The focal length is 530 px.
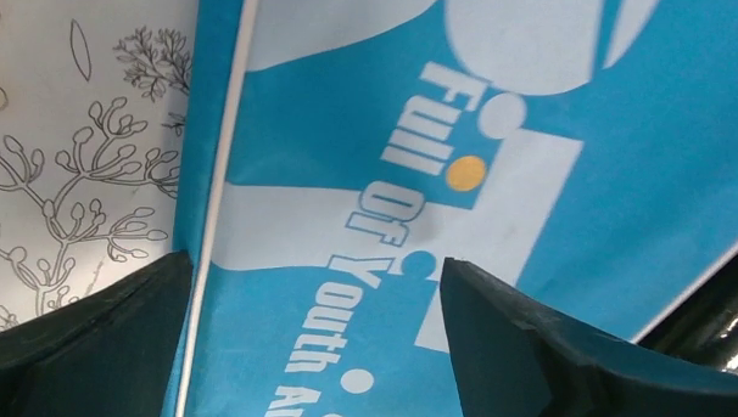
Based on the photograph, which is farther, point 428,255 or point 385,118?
point 428,255

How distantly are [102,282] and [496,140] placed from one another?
0.410ft

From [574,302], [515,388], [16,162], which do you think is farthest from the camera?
[574,302]

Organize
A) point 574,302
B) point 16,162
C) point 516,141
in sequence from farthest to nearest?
point 574,302
point 516,141
point 16,162

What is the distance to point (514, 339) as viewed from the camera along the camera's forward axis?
96mm

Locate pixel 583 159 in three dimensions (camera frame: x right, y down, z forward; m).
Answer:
(0.063, -0.015, 0.161)

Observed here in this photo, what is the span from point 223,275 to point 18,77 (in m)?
0.075

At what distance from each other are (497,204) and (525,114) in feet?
0.096

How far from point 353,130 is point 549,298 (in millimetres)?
98

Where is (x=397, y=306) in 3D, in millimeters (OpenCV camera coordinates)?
(9, 33, 177)

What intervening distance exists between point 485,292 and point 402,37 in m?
0.064

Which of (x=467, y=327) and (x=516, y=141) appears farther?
(x=516, y=141)

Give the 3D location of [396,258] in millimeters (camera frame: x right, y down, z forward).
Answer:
(8, 16, 166)

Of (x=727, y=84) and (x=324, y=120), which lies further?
(x=727, y=84)

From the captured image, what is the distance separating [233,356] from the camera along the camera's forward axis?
0.172m

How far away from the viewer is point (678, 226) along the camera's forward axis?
181mm

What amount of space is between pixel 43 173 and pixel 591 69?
147 mm

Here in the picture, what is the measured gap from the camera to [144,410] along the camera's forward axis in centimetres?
11.1

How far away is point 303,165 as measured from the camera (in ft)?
0.464

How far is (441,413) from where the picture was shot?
212 mm

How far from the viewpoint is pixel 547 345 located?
0.282 ft

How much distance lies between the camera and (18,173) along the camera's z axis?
4.87 inches

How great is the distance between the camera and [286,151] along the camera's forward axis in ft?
0.452
